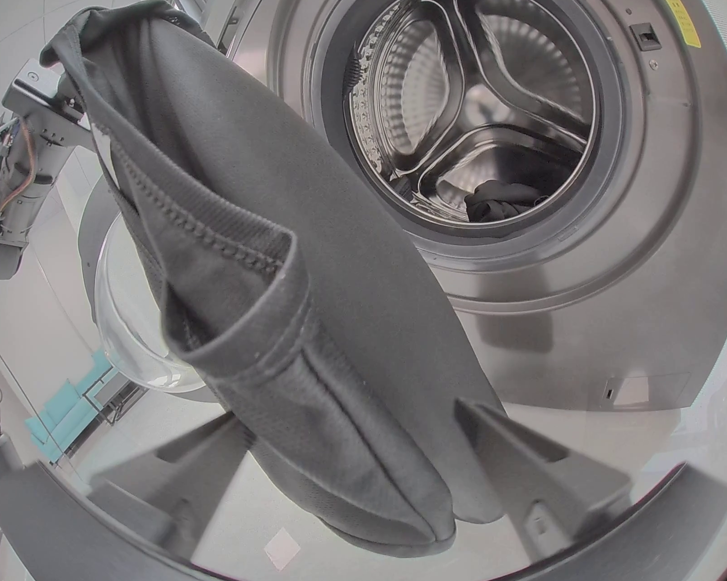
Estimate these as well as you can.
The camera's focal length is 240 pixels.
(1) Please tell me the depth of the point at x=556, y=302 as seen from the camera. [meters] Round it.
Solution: 0.22 m.
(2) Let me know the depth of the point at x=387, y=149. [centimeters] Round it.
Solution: 51 cm.
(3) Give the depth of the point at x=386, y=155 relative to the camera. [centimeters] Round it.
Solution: 52 cm.
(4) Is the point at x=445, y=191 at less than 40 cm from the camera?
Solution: Nope.
